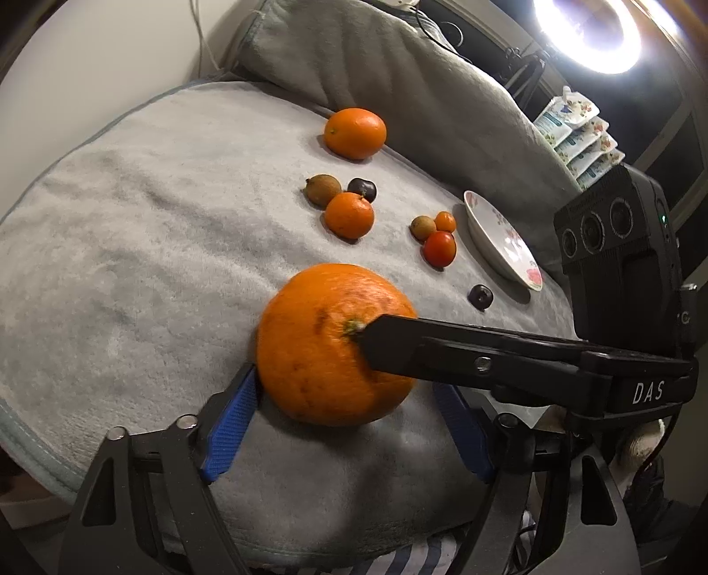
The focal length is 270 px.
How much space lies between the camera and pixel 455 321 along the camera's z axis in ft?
0.684

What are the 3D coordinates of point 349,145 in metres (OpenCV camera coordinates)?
(0.001, -0.161, 0.264)

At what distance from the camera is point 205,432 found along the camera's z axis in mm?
64

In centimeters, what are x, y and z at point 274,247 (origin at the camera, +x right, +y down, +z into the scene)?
(-4.5, -2.8, 15.7)

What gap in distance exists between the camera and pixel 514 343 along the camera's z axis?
0.211 ft

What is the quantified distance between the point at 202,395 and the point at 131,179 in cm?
14.6

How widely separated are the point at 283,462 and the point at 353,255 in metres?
0.139

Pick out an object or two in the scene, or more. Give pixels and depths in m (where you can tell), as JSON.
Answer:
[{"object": "dark fruit", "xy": [362, 189]}, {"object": "red tomato", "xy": [439, 248], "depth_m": 0.231}, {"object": "brown fruit", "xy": [322, 189], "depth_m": 0.200}, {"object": "ring light", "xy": [588, 31]}, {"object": "small mandarin", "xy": [349, 215], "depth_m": 0.187}, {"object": "grey towel", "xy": [132, 265], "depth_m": 0.102}]

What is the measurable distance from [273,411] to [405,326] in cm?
7.0

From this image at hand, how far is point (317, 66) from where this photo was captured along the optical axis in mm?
279

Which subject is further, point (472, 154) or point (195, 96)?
point (472, 154)

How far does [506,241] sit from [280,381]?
426 millimetres

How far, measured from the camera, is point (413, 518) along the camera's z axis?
0.101m

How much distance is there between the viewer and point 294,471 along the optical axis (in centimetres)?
9.5

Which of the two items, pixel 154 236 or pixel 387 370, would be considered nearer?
pixel 387 370

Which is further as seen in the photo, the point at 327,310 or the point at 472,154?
the point at 472,154

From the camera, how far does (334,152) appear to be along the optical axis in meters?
0.278

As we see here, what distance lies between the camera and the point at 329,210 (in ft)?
0.624
